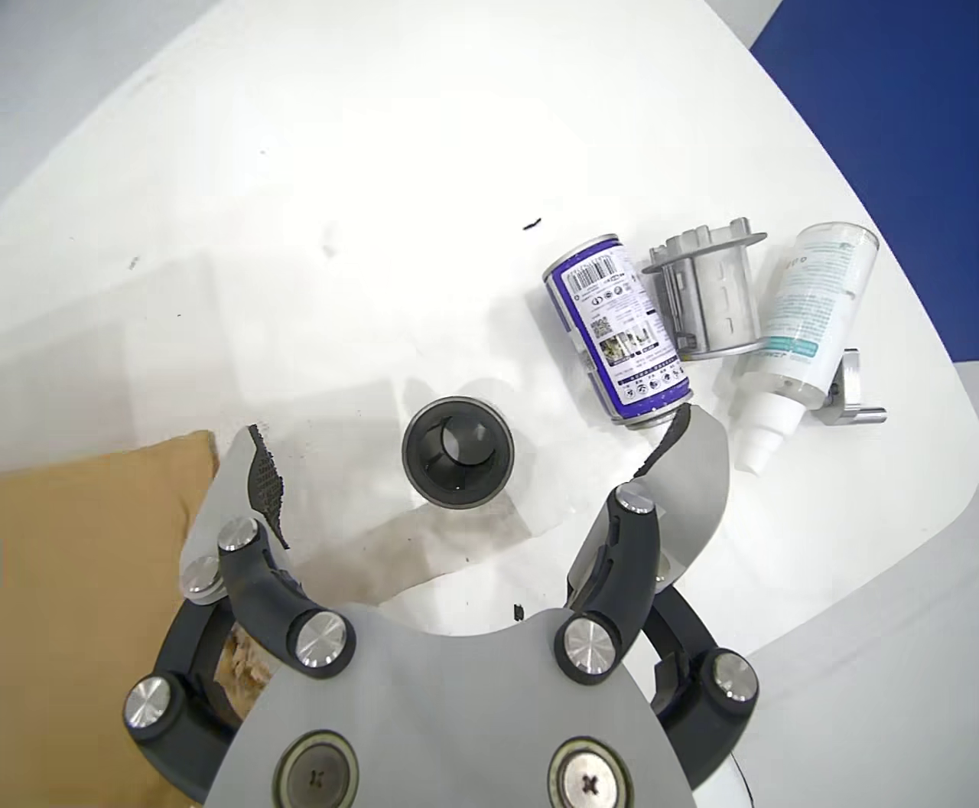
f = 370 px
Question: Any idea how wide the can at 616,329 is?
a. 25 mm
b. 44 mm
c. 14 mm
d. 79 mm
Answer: b

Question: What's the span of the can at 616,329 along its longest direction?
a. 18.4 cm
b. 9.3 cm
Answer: b

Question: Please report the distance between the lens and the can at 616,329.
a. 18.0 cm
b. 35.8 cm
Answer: a

